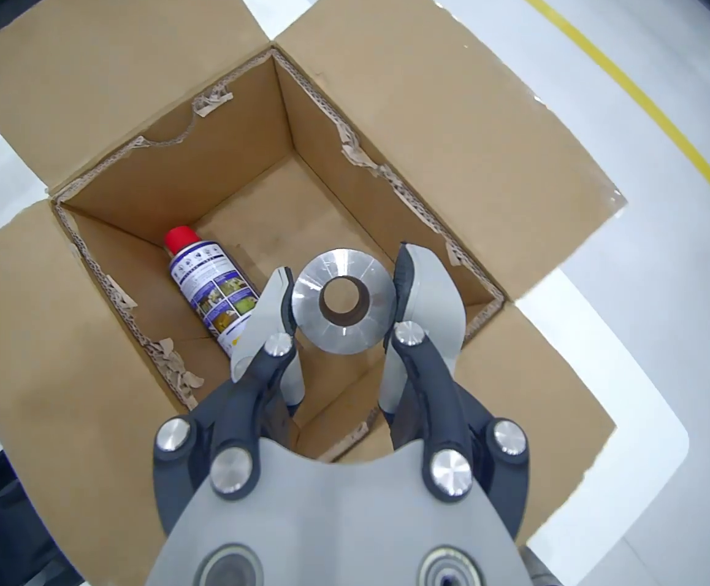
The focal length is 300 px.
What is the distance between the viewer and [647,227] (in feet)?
3.485

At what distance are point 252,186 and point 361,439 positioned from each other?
1.080ft

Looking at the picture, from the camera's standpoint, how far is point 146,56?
208 mm

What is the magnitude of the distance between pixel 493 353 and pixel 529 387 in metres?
0.035

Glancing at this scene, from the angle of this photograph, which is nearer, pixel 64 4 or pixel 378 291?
pixel 378 291

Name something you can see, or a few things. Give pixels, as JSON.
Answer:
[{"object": "metal ring", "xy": [346, 339]}]

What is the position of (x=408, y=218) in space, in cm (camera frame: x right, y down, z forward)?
(4.5, -6.5, 25.0)

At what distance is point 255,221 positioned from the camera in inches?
14.80

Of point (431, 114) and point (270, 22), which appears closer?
point (431, 114)

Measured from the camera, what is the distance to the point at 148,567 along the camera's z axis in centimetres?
18.7

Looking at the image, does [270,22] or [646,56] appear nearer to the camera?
[270,22]

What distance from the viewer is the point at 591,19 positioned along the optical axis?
3.897ft

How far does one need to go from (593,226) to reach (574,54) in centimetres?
161.6

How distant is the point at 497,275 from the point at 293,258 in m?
0.244

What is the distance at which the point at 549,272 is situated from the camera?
0.216 metres

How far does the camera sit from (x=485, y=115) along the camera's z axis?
21.3 centimetres

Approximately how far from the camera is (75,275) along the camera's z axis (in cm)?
20.6

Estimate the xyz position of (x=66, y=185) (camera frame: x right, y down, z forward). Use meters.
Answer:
(-0.235, -0.087, 0.217)
